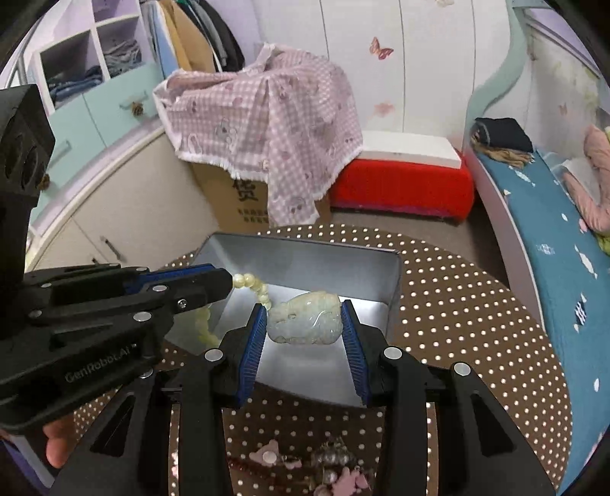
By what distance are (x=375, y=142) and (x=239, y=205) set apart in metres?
0.746

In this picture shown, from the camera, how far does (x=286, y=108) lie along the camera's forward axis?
576 millimetres

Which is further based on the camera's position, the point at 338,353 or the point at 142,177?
the point at 142,177

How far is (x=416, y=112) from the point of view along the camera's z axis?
3.372ft

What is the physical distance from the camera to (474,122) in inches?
33.10

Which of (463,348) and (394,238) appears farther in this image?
(394,238)

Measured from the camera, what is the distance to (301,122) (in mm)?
652

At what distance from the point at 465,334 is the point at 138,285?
23.2 centimetres

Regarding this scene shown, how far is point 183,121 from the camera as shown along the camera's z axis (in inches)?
25.41

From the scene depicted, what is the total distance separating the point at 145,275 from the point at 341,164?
101.3 centimetres

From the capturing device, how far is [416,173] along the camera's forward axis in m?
0.972

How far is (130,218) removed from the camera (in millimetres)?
616

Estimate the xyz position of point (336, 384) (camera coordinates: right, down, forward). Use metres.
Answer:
(0.025, 0.091, 0.147)

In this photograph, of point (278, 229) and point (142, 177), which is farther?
point (142, 177)

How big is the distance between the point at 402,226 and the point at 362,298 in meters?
1.135

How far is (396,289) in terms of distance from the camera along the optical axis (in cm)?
12.8

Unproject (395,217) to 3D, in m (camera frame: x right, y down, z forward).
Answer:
(0.533, -0.210, 1.236)

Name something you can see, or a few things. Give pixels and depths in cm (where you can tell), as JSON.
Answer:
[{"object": "pink checked cloth", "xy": [267, 126], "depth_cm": 58.0}, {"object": "brown dotted table", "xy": [458, 324], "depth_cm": 15.8}, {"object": "carved jade pendant", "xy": [305, 323], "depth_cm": 11.4}, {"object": "red stool", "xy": [400, 183], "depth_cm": 104.0}, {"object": "beads", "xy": [259, 292]}]
